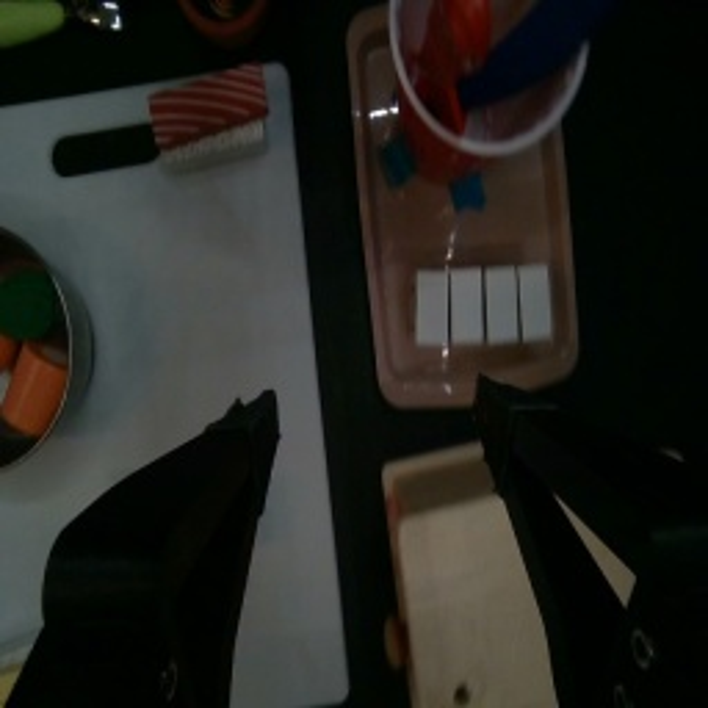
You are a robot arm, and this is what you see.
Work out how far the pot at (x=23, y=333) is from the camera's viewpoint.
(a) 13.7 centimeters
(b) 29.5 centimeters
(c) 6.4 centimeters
b
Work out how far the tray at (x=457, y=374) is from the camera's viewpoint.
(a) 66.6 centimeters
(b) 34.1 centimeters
b
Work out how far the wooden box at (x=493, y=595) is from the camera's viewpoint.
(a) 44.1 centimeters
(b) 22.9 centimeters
b
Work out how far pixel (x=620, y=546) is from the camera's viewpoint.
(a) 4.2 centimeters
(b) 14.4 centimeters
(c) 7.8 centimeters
c
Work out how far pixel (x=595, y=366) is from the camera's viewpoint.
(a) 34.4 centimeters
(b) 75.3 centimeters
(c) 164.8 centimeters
a
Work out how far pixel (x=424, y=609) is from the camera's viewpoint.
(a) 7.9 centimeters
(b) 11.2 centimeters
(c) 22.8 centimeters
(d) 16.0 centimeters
c
